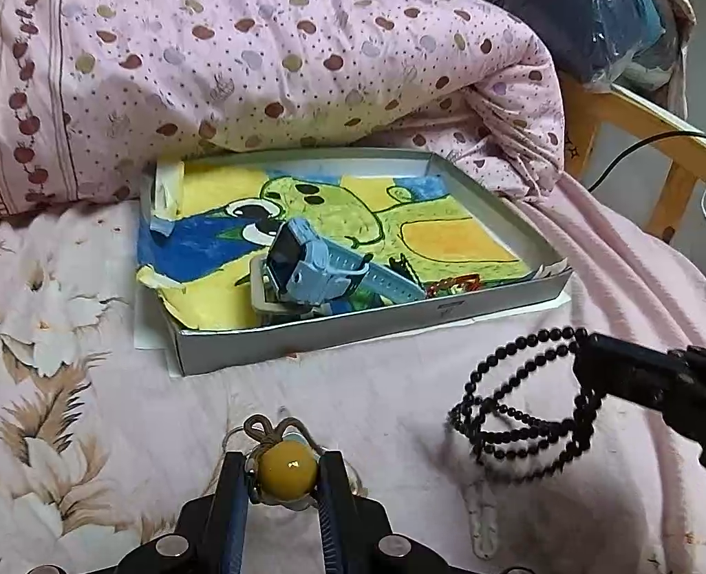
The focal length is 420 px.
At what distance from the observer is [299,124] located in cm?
39.4

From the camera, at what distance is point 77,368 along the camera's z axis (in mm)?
207

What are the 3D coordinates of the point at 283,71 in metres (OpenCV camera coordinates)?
(-0.055, -0.202, 0.353)

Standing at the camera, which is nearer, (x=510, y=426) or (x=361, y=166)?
(x=510, y=426)

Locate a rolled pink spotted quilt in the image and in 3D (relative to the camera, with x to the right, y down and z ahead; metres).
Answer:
(207,73), at (-0.114, -0.190, 0.318)

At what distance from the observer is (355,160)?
47.9 centimetres

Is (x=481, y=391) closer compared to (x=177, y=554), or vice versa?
(x=177, y=554)

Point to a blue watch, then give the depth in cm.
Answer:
(317, 266), 22.7 cm

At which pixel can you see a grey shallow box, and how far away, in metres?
(371, 329), 0.270 metres

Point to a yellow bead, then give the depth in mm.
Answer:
(290, 466), 104 mm

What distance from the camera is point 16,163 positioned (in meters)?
0.262

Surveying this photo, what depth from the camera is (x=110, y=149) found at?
311 mm

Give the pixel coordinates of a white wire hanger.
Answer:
(705, 206)

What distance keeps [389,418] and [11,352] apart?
0.235 metres

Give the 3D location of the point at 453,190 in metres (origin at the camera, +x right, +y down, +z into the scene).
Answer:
(0.124, -0.118, 0.498)

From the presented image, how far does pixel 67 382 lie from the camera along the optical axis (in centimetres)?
19.7

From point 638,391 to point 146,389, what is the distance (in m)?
0.239

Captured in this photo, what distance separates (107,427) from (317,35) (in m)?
0.380

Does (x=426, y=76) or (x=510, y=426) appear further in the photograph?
(x=426, y=76)

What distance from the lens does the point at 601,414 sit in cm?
26.5

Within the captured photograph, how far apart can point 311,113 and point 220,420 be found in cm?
30.3

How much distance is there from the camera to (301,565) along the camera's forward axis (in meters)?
0.149
